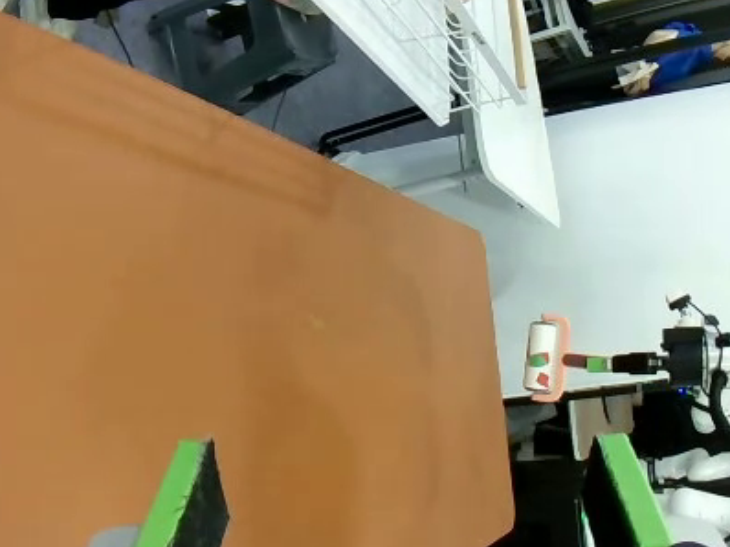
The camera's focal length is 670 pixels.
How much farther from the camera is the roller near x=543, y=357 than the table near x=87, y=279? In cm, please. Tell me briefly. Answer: Depth difference is 48.9 centimetres.
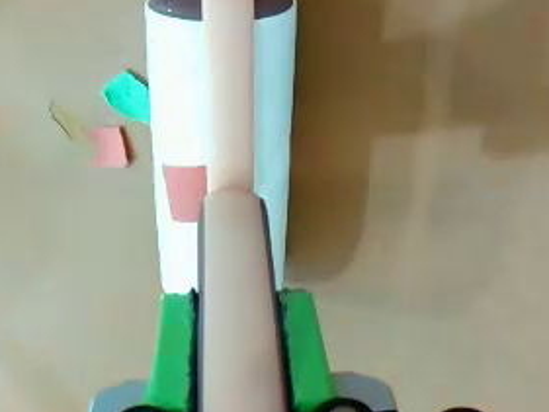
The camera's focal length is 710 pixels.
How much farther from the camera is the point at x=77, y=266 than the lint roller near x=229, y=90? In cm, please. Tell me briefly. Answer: Depth difference is 20.6 centimetres.
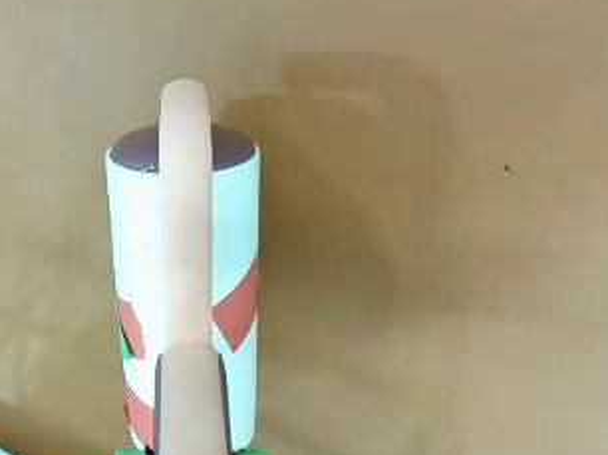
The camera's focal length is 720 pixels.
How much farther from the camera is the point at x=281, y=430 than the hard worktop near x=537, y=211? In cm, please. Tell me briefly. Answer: Depth difference is 6.4 centimetres.
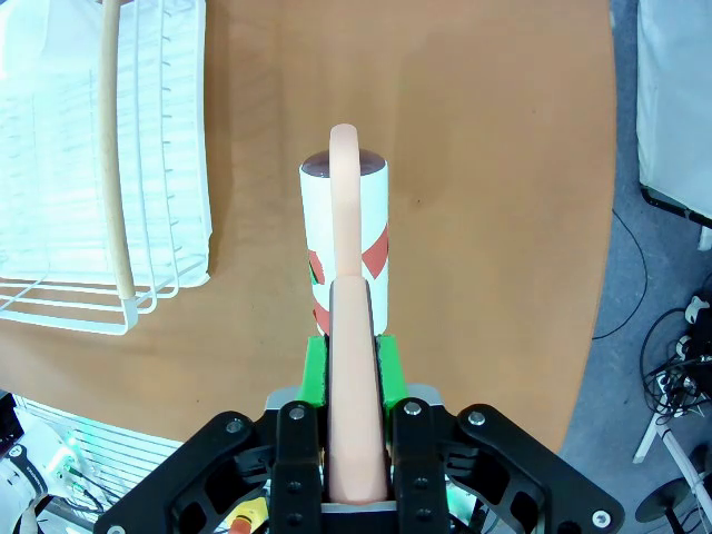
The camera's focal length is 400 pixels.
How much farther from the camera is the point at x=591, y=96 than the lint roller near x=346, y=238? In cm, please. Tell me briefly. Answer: Depth difference is 14.2 centimetres.
